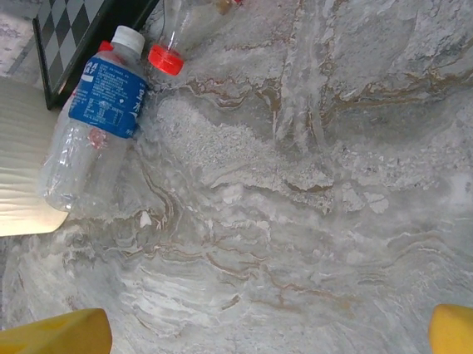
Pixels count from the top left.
[request] The blue-labelled bottle seen at x=96, y=125 — real length? (Unit: mm)
[reply] 210 mm
[request] Depth estimate for the blue-labelled bottle seen at x=96, y=125, please. (Unit: mm)
[reply] 336 mm
